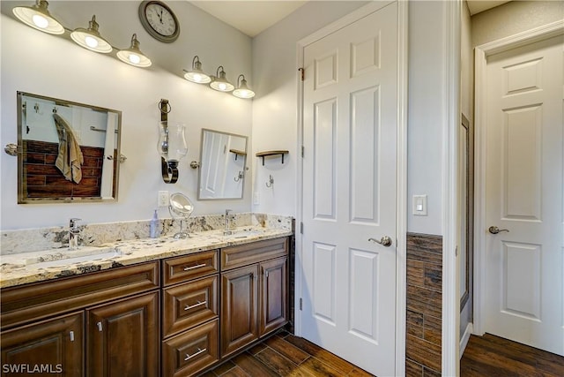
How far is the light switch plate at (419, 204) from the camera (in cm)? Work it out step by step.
Edges: (419, 194), (419, 215)
Actual size ≈ 12.7 cm
Apparent size = 215 − 194 = 21 px
Focal length ≈ 250 px
Distance from the camera = focal length × actual size / apparent size = 250 × 12.7 / 21 = 151.2 cm
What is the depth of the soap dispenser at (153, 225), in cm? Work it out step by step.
Edges: (155, 209), (155, 238)
Actual size ≈ 21.2 cm
Apparent size = 238 − 209 = 29 px
Distance from the camera = focal length × actual size / apparent size = 250 × 21.2 / 29 = 182.8 cm
